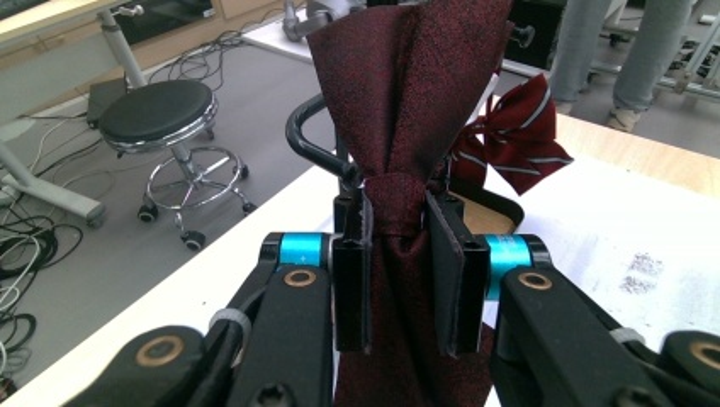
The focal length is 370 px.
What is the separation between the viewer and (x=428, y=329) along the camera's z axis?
0.300 ft

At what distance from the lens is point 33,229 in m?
1.30

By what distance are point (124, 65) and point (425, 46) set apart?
185.5cm

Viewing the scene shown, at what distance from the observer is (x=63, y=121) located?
6.003 ft

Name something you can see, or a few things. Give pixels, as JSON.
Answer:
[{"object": "dark red bow tie", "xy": [408, 109]}]

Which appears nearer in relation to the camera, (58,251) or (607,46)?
(58,251)

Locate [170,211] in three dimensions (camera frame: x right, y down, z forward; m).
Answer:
(-0.686, 0.027, 1.327)

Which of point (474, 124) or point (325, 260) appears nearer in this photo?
point (325, 260)

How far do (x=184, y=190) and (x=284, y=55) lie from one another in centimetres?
124.1

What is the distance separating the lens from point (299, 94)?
1887mm

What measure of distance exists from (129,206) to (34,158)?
67.4cm

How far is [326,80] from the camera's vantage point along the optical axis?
0.10 metres

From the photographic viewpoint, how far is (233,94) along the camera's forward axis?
1934mm

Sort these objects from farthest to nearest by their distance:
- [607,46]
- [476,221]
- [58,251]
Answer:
1. [607,46]
2. [58,251]
3. [476,221]

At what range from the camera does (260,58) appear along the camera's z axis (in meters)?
2.22

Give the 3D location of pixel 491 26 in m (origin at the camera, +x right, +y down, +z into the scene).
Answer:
(0.033, -0.045, 0.093)

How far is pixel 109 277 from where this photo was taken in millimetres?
1139

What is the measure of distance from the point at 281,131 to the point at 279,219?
1.31m
